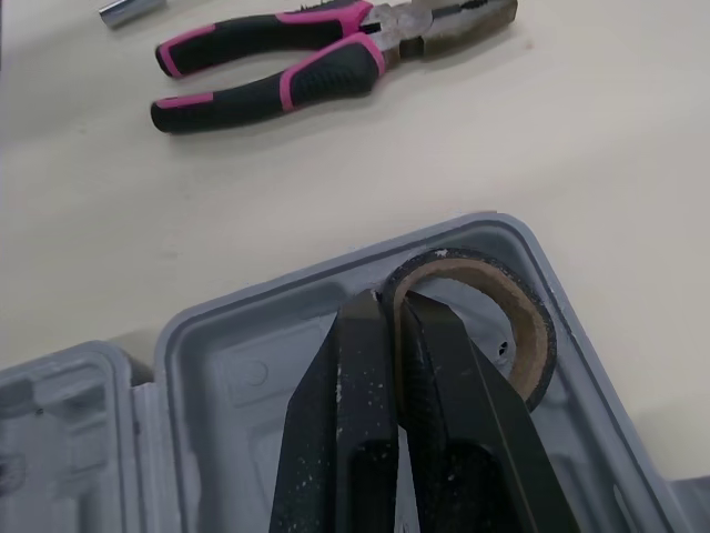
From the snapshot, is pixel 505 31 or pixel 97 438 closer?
pixel 97 438

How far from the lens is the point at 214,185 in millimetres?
176

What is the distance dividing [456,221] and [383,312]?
0.056 metres

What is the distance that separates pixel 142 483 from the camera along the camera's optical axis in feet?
0.394

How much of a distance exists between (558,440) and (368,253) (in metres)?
0.072

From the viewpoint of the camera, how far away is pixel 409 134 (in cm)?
16.8

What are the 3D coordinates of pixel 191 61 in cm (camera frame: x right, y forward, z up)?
(-7.4, 19.5, 9.4)

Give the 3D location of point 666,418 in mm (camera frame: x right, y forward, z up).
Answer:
(85, 117, -40)

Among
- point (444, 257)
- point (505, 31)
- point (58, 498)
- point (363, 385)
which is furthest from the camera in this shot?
point (505, 31)

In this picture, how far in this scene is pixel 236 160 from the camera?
0.179 m

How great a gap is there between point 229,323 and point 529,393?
0.291ft

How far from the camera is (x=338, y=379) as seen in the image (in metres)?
0.064

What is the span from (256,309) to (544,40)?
0.509ft

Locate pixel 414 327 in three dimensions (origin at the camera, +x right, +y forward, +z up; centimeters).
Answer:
(1.1, 8.0, -1.1)

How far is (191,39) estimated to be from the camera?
0.189 m

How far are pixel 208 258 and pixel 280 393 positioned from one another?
0.061m

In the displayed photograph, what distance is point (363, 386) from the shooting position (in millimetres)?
62

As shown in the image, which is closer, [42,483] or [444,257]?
[444,257]

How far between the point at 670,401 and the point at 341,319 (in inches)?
4.03

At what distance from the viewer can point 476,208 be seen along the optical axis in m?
0.151

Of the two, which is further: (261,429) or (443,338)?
(261,429)

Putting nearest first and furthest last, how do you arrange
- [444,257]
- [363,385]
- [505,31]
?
[363,385], [444,257], [505,31]

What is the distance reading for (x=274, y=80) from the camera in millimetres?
172
